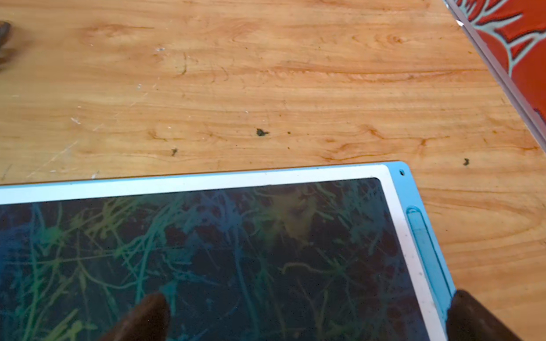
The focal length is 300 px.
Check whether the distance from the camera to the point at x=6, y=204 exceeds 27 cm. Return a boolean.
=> false
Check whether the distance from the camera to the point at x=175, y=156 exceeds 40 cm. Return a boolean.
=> false
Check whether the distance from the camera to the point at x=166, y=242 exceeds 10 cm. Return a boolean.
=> true
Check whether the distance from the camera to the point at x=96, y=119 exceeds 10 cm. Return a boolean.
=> true
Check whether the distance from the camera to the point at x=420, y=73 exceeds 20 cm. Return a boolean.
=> true
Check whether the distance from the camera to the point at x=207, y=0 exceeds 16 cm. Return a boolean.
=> true
